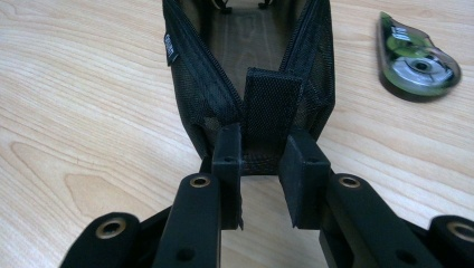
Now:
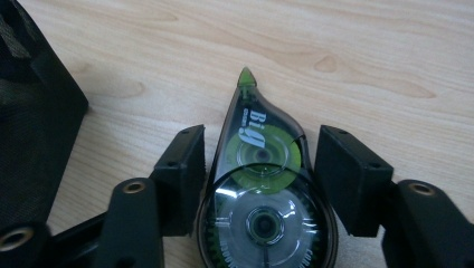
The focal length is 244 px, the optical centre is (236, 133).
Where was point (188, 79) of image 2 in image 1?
[341, 22]
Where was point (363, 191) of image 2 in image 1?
on the gripper
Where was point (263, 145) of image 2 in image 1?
[409, 40]
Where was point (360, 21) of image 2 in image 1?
out of view
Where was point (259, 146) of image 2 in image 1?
[407, 40]
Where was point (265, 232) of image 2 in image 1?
[423, 69]
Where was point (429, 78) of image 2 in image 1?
out of view
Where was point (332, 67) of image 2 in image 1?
[430, 15]
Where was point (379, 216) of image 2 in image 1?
on the gripper
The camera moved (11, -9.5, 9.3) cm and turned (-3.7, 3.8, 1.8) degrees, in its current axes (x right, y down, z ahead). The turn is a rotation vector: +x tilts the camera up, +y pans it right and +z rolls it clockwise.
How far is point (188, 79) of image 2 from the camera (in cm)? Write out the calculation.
Same point in image 1: (341, 22)
Lens distortion: small
Corrected for the turn = (341, 22) rotated by (3.7, -3.8, -1.8) degrees = (322, 3)
Shift in x = 322 − 188 = 134 px
Pixels from centre = 322 − 236 = 86 px
Depth = (focal length × move right − pixels from centre × move ahead) / shift = (244 × 11 − 86 × 9.3) / 134 = (2684 − 799.8) / 134 = 1884.2 / 134 = 14.1 cm
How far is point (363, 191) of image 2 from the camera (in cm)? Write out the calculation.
Same point in image 1: it moves with the camera, so can't triangulate
Depth by eye ≈ 6.7 cm
